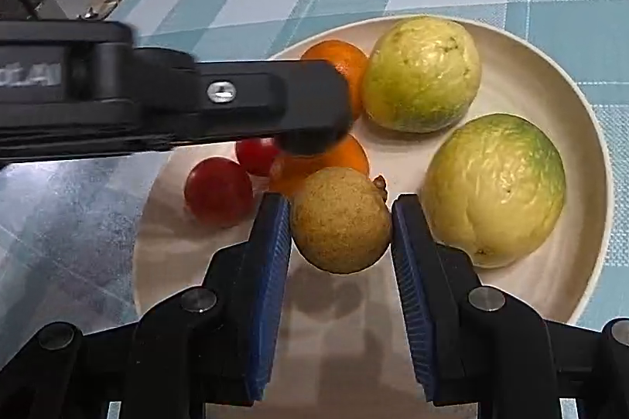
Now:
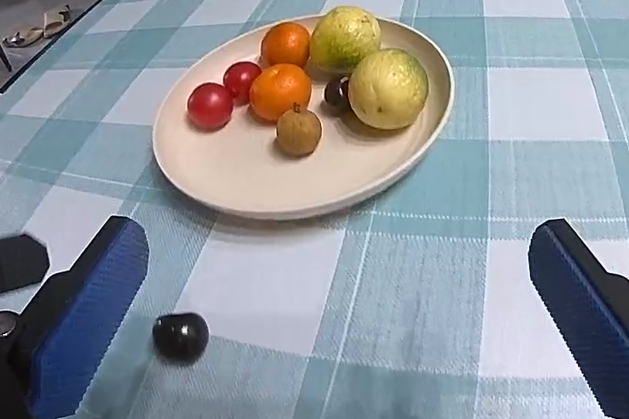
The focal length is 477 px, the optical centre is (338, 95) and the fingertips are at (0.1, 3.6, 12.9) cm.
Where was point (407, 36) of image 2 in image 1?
[522, 61]
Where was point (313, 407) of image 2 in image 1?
out of view
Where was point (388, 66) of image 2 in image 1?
[497, 173]
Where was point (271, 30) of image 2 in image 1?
[312, 50]
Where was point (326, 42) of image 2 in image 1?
[384, 89]
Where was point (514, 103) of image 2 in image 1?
out of view
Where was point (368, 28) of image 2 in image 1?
[457, 61]
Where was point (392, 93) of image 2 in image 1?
[506, 227]
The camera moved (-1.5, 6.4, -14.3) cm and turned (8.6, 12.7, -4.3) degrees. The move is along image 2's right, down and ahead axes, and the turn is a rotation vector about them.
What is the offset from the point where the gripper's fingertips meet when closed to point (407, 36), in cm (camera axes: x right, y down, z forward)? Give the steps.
Match in image 1: (522, 61)
Lens distortion: small
Without the rotation = (522, 61) rotated by (-8.6, -12.7, 4.3) degrees = (408, 142)
Shift in y = 142 - 36 = 106 px
Pixels from centre = 142 - 95 = 47 px
Depth = (focal length * move down - pixels from centre * move ahead) / shift = (477 * 6.4 - 47 * (-14.3)) / 106 = (3052.8 - (-672.1)) / 106 = 3724.9 / 106 = 35.1 cm
Right of the camera = (x - centre x) * depth / focal length = (407 - 338) * 35.1 / 477 = 5.1 cm
Down from the camera = (y - centre y) * depth / focal length = (36 - 95) * 35.1 / 477 = -4.3 cm
Offset = (right, down, depth) - fingertips = (5.1, -4.3, 35.1) - (0.1, 3.6, 12.9) = (5.0, -7.9, 22.2) cm
Would the fingertips close on that exact spot? no
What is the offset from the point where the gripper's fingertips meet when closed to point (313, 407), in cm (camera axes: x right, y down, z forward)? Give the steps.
Match in image 1: out of view, so can't triangulate
Depth by eye: about 17.6 cm
Right of the camera: about -1.1 cm
Down from the camera: about 13.7 cm
Offset = (right, down, depth) - fingertips = (-1.1, 13.7, 17.6) - (0.1, 3.6, 12.9) = (-1.2, 10.1, 4.7) cm
Would the fingertips close on that exact spot? no
